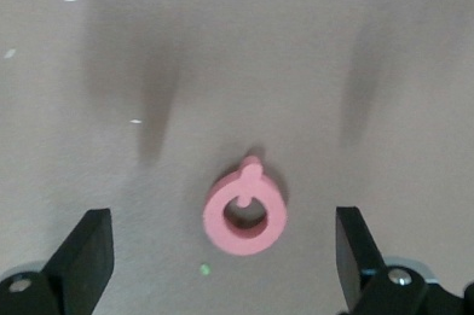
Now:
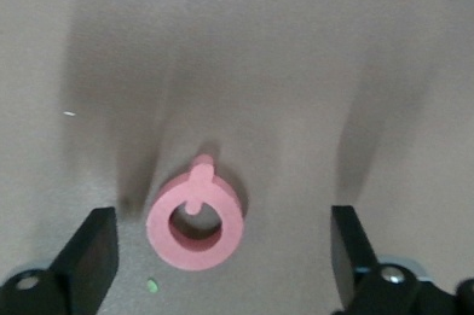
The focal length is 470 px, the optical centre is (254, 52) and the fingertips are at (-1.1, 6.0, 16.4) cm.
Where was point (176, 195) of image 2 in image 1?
[229, 191]
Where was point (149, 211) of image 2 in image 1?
[206, 204]
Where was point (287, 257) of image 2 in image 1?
[321, 243]
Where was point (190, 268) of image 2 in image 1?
[239, 253]
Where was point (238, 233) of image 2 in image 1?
[282, 222]
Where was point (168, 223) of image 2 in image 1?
[222, 215]
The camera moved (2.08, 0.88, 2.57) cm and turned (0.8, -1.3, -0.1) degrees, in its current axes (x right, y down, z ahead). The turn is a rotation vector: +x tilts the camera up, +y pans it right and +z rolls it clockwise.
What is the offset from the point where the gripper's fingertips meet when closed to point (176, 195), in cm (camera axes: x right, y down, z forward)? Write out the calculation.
In image 1: (229, 191)
Lens distortion: small
Without the rotation = (229, 191) rotated by (-0.8, 1.3, 0.1) degrees = (239, 198)
Shift in x = 239 - 176 = 63 px
Pixels from centre = 239 - 254 = -15 px
Depth = (focal length * move right - pixels from centre * move ahead) / shift = (470 * 2.08 - (-15) * 2.57) / 63 = (977.6 - (-38.55)) / 63 = 1016.15 / 63 = 16.1 cm
Right of the camera = (x - centre x) * depth / focal length = (176 - 254) * 16.1 / 470 = -2.7 cm
Down from the camera = (y - centre y) * depth / focal length = (195 - 52) * 16.1 / 470 = 4.9 cm
From the fingertips = (right, down, depth) - fingertips = (-2.7, 4.9, 16.1) - (-1.1, 6.0, 16.4) = (-1.6, -1.1, -0.3) cm
Between the fingers? maybe
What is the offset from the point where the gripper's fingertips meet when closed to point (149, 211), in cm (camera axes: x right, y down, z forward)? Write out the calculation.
In image 1: (206, 204)
Lens distortion: small
Without the rotation = (206, 204) rotated by (-0.8, 1.3, 0.1) degrees = (216, 211)
Shift in x = 216 - 149 = 67 px
Pixels from centre = 216 - 254 = -38 px
Depth = (focal length * move right - pixels from centre * move ahead) / shift = (470 * 2.08 - (-38) * 2.57) / 67 = (977.6 - (-97.66)) / 67 = 1075.26 / 67 = 16.0 cm
Right of the camera = (x - centre x) * depth / focal length = (149 - 254) * 16.0 / 470 = -3.6 cm
Down from the camera = (y - centre y) * depth / focal length = (211 - 52) * 16.0 / 470 = 5.4 cm
From the fingertips = (right, down, depth) - fingertips = (-3.6, 5.4, 16.0) - (-1.1, 6.0, 16.4) = (-2.5, -0.6, -0.4) cm
Between the fingers? maybe
